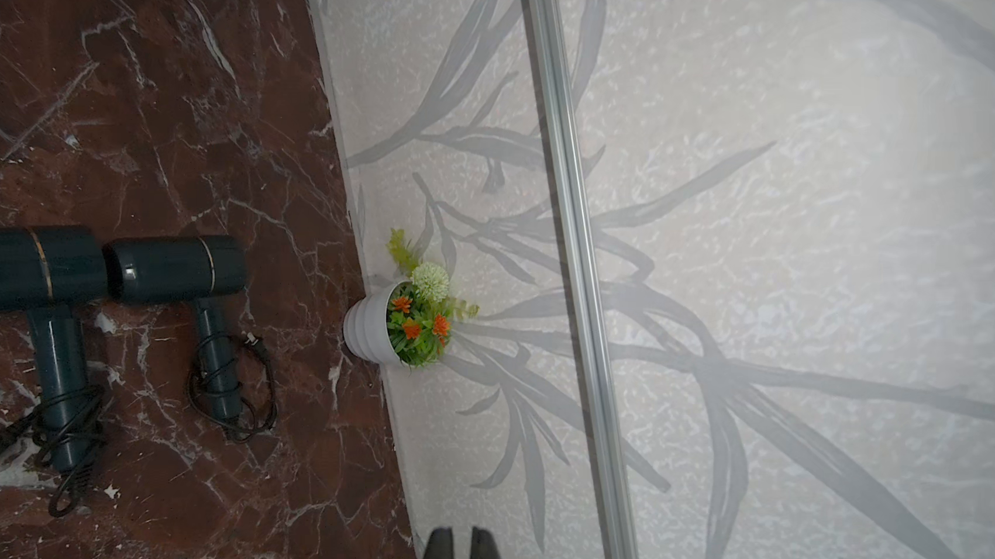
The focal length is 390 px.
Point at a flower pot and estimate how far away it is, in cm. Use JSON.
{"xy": [364, 323], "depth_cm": 60.8}
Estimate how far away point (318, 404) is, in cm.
60.1
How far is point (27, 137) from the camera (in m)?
0.369
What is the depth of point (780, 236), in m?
0.427
